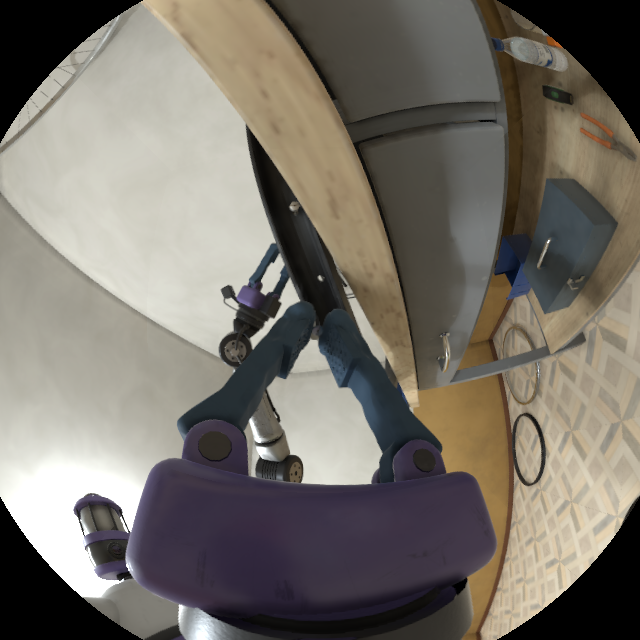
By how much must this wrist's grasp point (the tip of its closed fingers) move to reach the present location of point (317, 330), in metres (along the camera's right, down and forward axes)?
(0.000, 0.003, -0.005)

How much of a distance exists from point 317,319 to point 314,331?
0.46 inches

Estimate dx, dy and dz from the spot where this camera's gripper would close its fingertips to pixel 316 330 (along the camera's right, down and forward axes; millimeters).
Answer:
(0, 3, -9)

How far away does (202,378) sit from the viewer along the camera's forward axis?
1.885 metres

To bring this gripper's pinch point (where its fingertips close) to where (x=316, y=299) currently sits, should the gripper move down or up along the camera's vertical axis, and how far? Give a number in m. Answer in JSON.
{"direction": "up", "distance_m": 0.019}

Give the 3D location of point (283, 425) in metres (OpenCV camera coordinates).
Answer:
(-0.402, 1.161, 2.214)

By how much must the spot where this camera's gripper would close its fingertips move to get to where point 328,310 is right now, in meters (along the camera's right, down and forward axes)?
(0.009, -0.011, 0.043)

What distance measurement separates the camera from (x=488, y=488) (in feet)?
3.489

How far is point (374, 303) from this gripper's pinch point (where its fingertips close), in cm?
6.8

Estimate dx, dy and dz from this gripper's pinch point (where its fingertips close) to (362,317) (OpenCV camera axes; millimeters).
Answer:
(276, -19, 1268)

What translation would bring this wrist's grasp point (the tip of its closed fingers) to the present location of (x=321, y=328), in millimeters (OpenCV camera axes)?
(3, 2, -9)

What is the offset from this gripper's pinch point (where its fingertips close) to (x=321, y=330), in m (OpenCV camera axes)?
(0.003, 0.003, -0.008)

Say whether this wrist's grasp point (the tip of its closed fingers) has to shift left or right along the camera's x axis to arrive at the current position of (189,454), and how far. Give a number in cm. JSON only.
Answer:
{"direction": "left", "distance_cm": 3.2}

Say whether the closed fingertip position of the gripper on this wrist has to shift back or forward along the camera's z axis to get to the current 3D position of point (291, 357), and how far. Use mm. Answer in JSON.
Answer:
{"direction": "back", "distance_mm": 37}

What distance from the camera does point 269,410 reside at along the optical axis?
17.07 inches

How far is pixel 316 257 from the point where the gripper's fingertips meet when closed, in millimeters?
53

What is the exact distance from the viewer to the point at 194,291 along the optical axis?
1182 mm

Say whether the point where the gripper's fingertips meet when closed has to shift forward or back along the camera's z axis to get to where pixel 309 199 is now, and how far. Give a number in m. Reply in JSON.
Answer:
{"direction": "back", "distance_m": 0.034}
